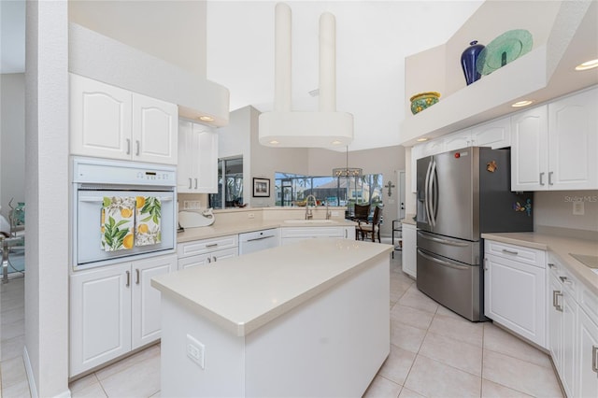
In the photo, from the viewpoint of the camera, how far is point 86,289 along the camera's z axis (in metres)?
1.70

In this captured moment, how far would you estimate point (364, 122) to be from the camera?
694 cm

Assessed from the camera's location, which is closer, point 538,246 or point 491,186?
point 538,246

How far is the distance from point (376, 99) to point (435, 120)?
2751mm

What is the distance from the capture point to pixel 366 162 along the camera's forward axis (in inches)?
349

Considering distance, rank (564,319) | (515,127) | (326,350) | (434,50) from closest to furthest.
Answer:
1. (326,350)
2. (564,319)
3. (515,127)
4. (434,50)

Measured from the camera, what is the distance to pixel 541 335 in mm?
1988

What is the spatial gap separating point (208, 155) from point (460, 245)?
2.87m

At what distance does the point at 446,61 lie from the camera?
3.68 m

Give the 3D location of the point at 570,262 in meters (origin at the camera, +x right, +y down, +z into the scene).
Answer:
(1.62, 0.38, 1.52)

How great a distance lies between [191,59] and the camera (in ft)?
10.4

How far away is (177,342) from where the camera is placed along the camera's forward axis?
1.07m

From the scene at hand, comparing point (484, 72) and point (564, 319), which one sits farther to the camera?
point (484, 72)

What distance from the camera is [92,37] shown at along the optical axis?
5.71 ft

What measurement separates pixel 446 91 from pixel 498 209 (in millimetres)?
2036

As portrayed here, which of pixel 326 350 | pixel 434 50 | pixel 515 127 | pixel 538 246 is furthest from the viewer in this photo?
pixel 434 50

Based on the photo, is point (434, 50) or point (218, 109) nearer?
point (218, 109)

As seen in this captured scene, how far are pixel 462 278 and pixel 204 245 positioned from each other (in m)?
2.62

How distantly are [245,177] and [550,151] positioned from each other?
6.20 meters

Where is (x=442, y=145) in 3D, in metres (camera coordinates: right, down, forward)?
(1.87, -0.70, 3.32)

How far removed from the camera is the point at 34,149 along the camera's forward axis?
1553 mm

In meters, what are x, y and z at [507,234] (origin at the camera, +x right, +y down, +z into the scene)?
(2.04, 0.34, 2.48)

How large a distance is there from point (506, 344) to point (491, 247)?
0.82 metres
